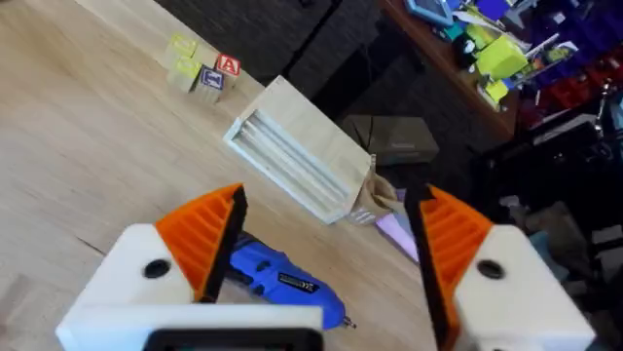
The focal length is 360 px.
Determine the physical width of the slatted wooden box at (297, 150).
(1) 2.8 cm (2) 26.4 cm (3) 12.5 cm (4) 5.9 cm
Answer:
3
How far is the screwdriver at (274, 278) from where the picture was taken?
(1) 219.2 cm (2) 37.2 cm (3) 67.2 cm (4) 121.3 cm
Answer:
2
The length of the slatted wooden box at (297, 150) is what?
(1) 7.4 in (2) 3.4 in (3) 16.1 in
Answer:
1
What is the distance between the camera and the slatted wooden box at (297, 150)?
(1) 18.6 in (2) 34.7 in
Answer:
1
